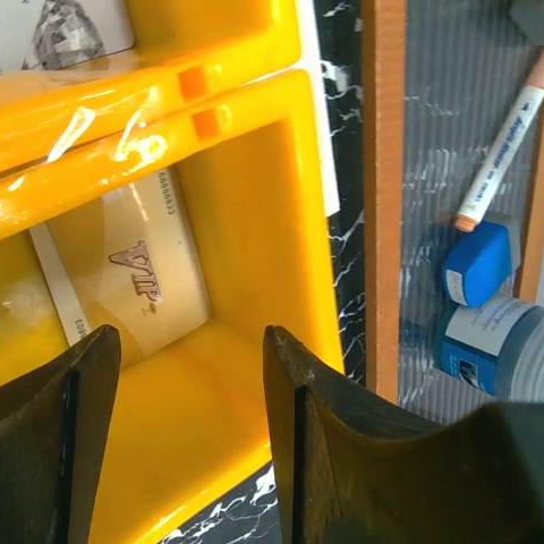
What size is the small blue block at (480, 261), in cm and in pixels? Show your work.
Actual span ≈ 5.5 cm
Endpoints: (456, 303), (503, 224)
Span in pixels = √((503 - 456)² + (303 - 224)²) = 92 px
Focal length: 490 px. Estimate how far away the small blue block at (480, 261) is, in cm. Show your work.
Depth = focal length × actual span / span in pixels = 490 × 5.5 / 92 = 29.3 cm
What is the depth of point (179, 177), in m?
0.19
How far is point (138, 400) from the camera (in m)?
0.20
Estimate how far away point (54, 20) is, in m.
0.15
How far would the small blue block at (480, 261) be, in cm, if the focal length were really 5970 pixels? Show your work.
Depth = focal length × actual span / span in pixels = 5970 × 5.5 / 92 = 356.9 cm
